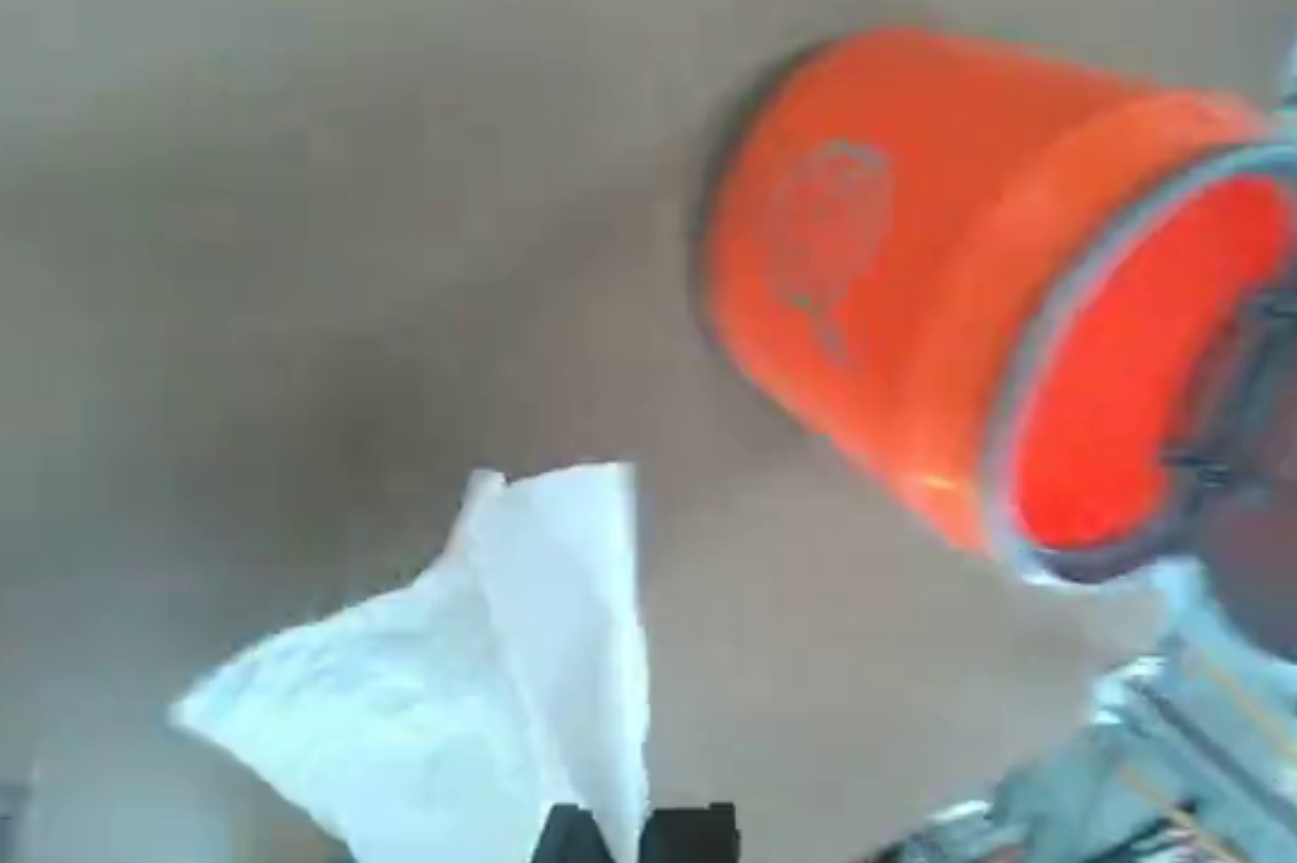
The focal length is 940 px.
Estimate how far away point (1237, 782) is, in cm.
76.4
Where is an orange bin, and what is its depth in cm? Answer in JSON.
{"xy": [987, 254], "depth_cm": 29.3}
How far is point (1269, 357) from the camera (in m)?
0.342
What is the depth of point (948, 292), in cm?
30.6
